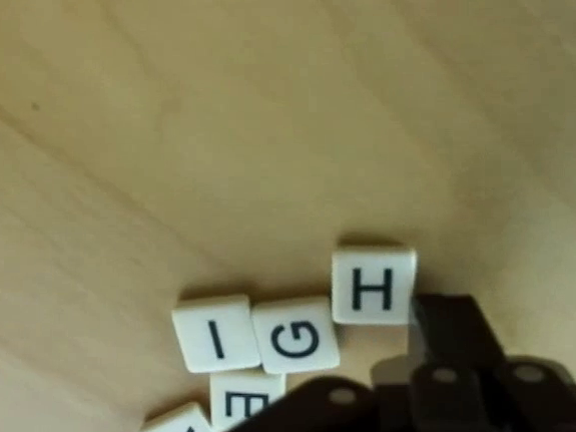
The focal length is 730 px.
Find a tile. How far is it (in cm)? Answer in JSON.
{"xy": [212, 320], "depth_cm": 17.2}
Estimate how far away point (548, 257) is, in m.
0.17
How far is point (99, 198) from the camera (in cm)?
16.6
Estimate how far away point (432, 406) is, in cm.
11.7
